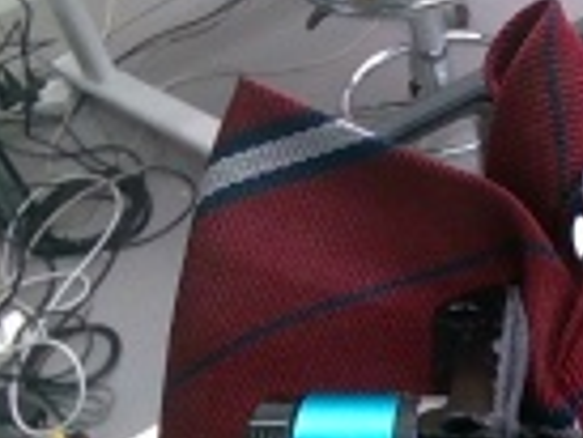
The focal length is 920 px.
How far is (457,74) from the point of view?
58.91 inches

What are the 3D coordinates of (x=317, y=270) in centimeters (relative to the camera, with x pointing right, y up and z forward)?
(0.3, -0.5, 10.0)

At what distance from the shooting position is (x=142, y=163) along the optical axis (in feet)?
5.616

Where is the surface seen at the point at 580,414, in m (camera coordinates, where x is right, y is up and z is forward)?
(0.029, -0.020, 0.089)

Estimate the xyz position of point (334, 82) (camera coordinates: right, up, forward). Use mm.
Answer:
(87, 249, 1763)

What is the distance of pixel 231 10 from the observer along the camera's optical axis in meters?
2.066

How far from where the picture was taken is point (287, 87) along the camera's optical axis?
5.883 ft

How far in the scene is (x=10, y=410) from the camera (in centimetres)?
133.9

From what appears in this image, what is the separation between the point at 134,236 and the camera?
158.5cm

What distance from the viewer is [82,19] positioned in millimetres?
1762

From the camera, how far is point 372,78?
1599mm

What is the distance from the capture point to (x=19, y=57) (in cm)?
201.1
